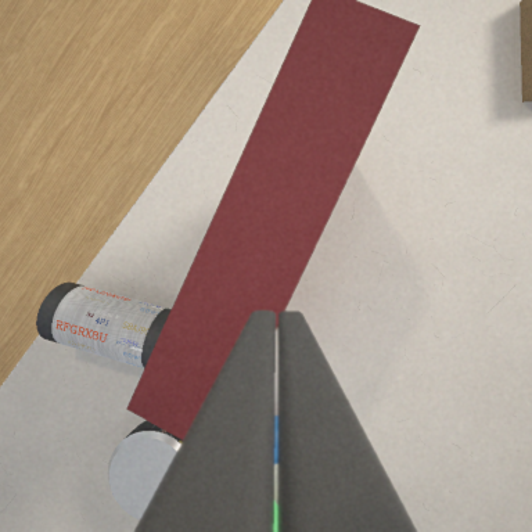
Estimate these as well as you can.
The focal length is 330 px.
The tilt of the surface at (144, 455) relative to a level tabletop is 0°.
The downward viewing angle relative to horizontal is 82°.
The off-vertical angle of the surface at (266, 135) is 90°.
